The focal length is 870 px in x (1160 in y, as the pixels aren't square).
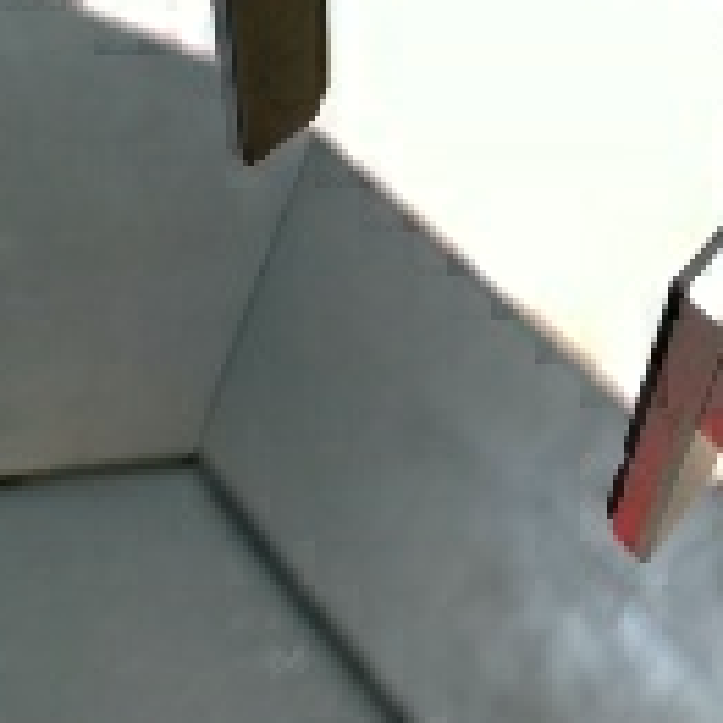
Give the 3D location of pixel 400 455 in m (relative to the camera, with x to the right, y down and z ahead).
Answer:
(0.024, 0.044, 0.529)

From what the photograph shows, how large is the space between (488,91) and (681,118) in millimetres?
143

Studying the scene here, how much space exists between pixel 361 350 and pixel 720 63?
26.7cm

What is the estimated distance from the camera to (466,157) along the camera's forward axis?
661 millimetres

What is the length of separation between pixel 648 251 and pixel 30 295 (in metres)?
0.393

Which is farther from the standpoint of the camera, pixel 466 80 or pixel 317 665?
pixel 466 80

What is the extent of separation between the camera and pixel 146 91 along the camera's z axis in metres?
0.557

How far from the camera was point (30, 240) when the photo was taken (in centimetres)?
48.0

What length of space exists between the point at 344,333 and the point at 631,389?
0.662ft

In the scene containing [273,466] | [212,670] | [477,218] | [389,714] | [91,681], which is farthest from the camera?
[477,218]

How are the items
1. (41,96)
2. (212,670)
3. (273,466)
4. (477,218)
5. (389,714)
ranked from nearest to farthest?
(212,670), (389,714), (41,96), (273,466), (477,218)

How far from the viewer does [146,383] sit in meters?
0.528

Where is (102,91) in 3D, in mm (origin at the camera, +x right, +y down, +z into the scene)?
(-155, -120, 531)

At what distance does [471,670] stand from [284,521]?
0.435ft

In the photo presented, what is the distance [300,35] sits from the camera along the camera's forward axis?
0.465ft

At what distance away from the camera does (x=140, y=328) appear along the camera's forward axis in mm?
530

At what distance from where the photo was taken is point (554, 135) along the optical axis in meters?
0.620

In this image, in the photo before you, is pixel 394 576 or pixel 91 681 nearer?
pixel 91 681

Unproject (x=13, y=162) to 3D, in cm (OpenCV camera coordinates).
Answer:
(-18.8, -8.0, 47.9)

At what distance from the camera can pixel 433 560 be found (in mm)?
492

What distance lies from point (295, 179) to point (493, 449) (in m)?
0.229

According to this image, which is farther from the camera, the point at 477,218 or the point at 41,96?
the point at 477,218

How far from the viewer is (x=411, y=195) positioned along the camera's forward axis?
68.7cm
